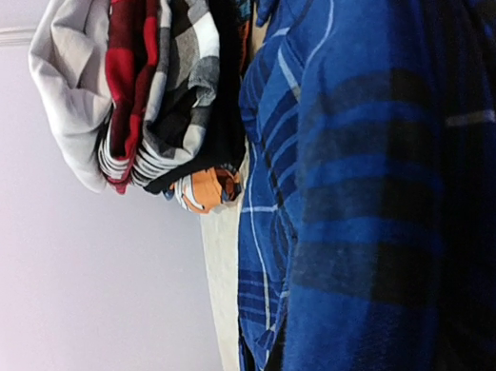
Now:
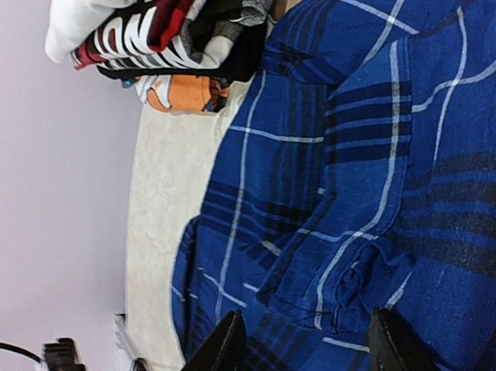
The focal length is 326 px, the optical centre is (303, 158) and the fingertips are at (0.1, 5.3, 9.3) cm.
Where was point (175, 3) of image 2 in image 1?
[130, 110]
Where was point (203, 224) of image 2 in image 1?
[243, 317]
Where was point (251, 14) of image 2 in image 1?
[204, 93]
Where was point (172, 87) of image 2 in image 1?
[194, 187]
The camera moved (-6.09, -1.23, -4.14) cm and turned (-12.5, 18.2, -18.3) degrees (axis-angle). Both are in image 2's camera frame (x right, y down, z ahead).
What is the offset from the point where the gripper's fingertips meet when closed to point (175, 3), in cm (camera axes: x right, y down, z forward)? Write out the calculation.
In image 1: (130, 110)
Lens distortion: large, but it has little effect on this depth
Without the rotation = (130, 110) rotated by (12.5, -18.2, 18.3) degrees = (-11, -85)
Disparity in x = -11 − 175 = -186 px
Pixels from centre = -11 − 303 = -314 px
Depth = (focal length × move right − pixels from centre × move ahead) ÷ disparity = (326 × (-6.09) − (-314) × (-4.14)) ÷ (-186) = (-1985.34 − 1299.96) ÷ (-186) = -3285.3 ÷ (-186) = 17.7 cm
Right of the camera ≈ -8.0 cm
Down from the camera ≈ -9.7 cm
From the fingertips = (right, down, depth) − fingertips = (-8.0, -9.7, 17.7) − (0.1, 5.3, 9.3) = (-8.1, -15.0, 8.4) cm
Would closing now pinch that exact spot? no
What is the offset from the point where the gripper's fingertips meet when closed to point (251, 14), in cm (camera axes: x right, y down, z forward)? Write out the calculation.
In image 1: (204, 93)
Lens distortion: large, but it has little effect on this depth
Without the rotation = (204, 93) rotated by (12.5, -18.2, 18.3) degrees = (107, -58)
Disparity in x = 107 − 251 = -144 px
Pixels from centre = 107 − 303 = -196 px
Depth = (focal length × move right − pixels from centre × move ahead) ÷ disparity = (326 × (-6.09) − (-196) × (-4.14)) ÷ (-144) = (-1985.34 − 811.44) ÷ (-144) = -2796.78 ÷ (-144) = 19.4 cm
Right of the camera ≈ -3.3 cm
Down from the camera ≈ -9.3 cm
From the fingertips = (right, down, depth) − fingertips = (-3.3, -9.3, 19.4) − (0.1, 5.3, 9.3) = (-3.4, -14.6, 10.1) cm
Would closing now pinch that exact spot? no
